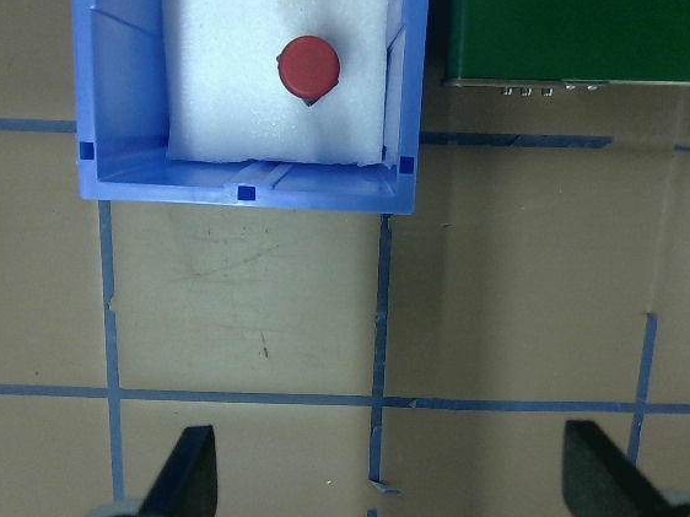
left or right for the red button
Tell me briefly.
The answer is left.
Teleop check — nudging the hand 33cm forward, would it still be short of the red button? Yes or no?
no
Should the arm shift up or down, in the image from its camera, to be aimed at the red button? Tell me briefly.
Nudge it up.
